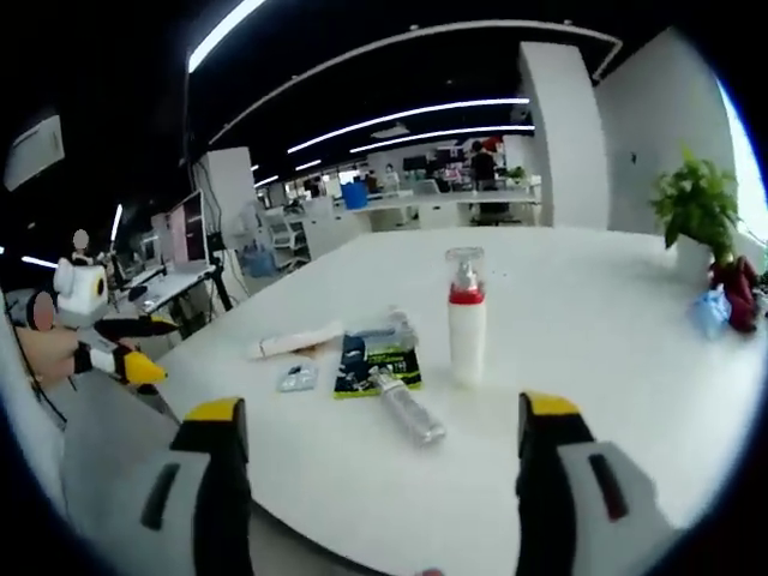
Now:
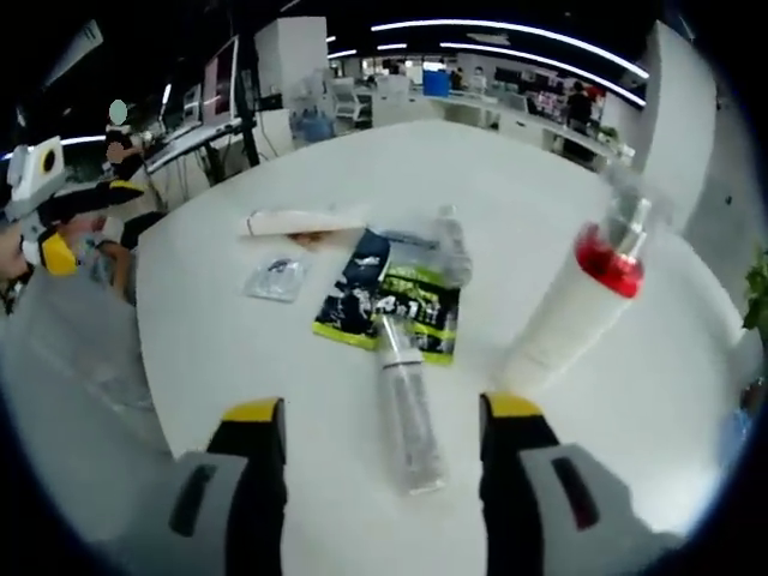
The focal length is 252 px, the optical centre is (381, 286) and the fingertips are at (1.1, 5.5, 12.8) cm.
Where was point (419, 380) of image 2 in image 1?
[405, 392]
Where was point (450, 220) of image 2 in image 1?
[397, 312]
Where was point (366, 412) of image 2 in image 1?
[384, 424]
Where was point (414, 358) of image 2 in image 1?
[398, 384]
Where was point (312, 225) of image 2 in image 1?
[309, 340]
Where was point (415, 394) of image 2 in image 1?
[405, 398]
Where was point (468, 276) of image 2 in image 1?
[416, 340]
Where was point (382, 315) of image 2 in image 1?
[372, 375]
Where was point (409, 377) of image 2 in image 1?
[398, 392]
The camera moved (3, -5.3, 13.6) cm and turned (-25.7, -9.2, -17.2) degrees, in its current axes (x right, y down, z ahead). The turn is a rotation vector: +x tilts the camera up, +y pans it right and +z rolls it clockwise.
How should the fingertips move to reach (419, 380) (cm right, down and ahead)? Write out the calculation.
In image 1: (405, 392)
Lens distortion: small
Corrected for the turn = (405, 392) rotated by (25.7, 9.2, 17.2) degrees = (429, 284)
Disparity in y = 284 − 380 = -96 px
Pixels from centre = 284 − 286 = -2 px
Depth = (focal length × move down − pixels from centre × move ahead) ÷ disparity = (252 × (-5.3) − (-2) × 13.6) ÷ (-96) = (-1335.6 − (-27.2)) ÷ (-96) = -1308.4 ÷ (-96) = 13.6 cm
Right of the camera ≈ 2.2 cm
Down from the camera ≈ 5.4 cm
Offset = (right, down, depth) − fingertips = (2.2, 5.4, 13.6) − (1.1, 5.5, 12.8) = (1.1, -0.1, 0.8) cm
Between the fingers? maybe
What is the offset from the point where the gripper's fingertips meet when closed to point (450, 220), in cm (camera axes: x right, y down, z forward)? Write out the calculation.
In image 1: (397, 312)
Lens distortion: too large to triangulate
Depth by eye ≈ 26.3 cm
Right of the camera ≈ 7.6 cm
Down from the camera ≈ -7.3 cm
Offset = (right, down, depth) − fingertips = (7.6, -7.3, 26.3) − (1.1, 5.5, 12.8) = (6.5, -12.8, 13.5) cm
Between the fingers? no
